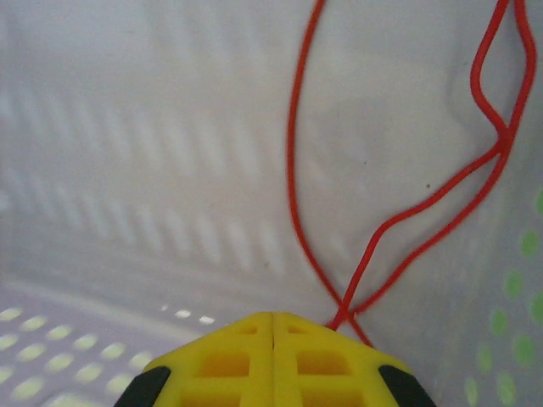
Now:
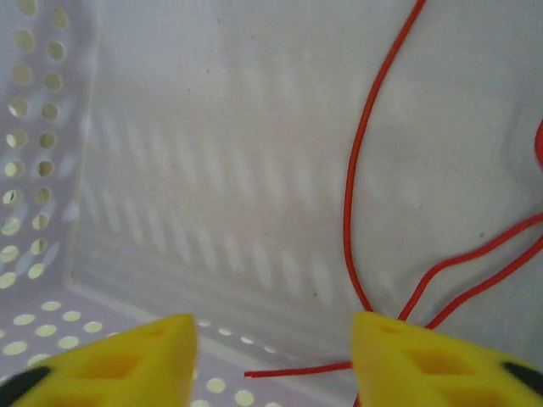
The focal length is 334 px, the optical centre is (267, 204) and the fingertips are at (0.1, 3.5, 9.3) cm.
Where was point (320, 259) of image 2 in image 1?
[268, 227]
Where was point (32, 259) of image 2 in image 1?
out of view
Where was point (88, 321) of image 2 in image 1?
[29, 318]
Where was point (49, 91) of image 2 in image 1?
out of view
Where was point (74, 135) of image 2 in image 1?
out of view
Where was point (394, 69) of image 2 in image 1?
[323, 25]
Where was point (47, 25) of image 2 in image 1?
out of view
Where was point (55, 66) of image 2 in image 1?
out of view
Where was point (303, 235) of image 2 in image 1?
[248, 204]
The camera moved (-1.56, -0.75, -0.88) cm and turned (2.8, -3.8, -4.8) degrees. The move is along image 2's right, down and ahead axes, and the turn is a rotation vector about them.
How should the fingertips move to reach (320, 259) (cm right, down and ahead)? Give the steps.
Same point in image 1: (268, 227)
Lens distortion: small
With the camera's turn undone = (268, 227) rotated by (-2.8, 3.8, 4.8) degrees = (288, 244)
Parallax in x = 288 − 320 = -32 px
Pixels from centre = 288 − 267 = 21 px
Depth = (focal length × move right − pixels from centre × move ahead) / parallax = (334 × (-1.56) − 21 × (-0.88)) / (-32) = (-521.04 − (-18.48)) / (-32) = -502.56 / (-32) = 15.7 cm
Right of the camera = (x − centre x) × depth / focal length = (320 − 267) × 15.7 / 334 = 2.5 cm
Down from the camera = (y − centre y) × depth / focal length = (259 − 204) × 15.7 / 334 = 2.6 cm
Offset = (right, down, depth) − fingertips = (2.5, 2.6, 15.7) − (0.1, 3.5, 9.3) = (2.4, -0.9, 6.4) cm
Between the fingers? no
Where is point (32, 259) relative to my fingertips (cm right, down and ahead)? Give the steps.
Same point in image 1: out of view, so can't triangulate
Depth ≈ 17.6 cm
Right of the camera = (x − centre x) × depth / focal length = (32 − 267) × 17.6 / 334 = -12.4 cm
Down from the camera = (y − centre y) × depth / focal length = (259 − 204) × 17.6 / 334 = 2.9 cm
Offset = (right, down, depth) − fingertips = (-12.4, 2.9, 17.6) − (0.1, 3.5, 9.3) = (-12.5, -0.6, 8.3) cm
Between the fingers? no
